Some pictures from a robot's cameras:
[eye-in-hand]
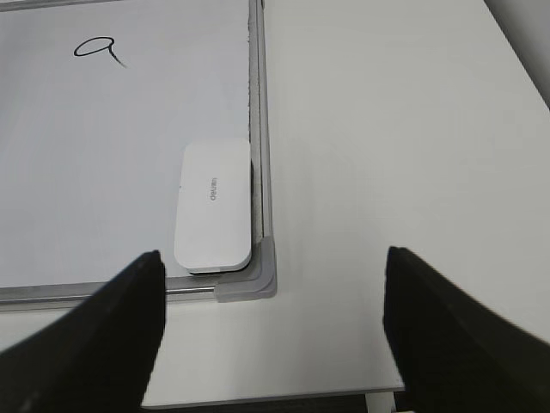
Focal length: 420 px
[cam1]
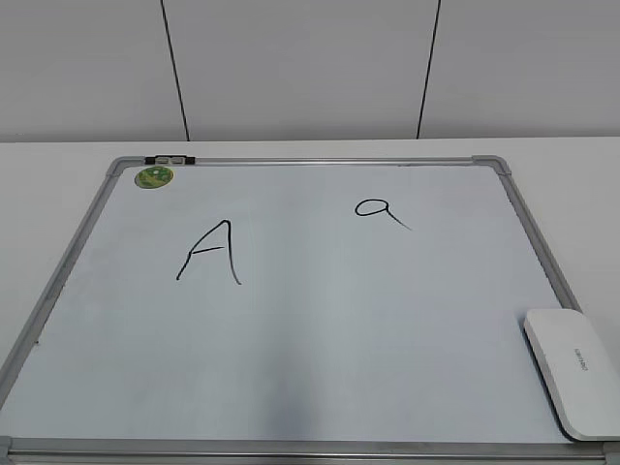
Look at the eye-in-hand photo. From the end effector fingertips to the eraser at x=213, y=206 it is 236 mm.
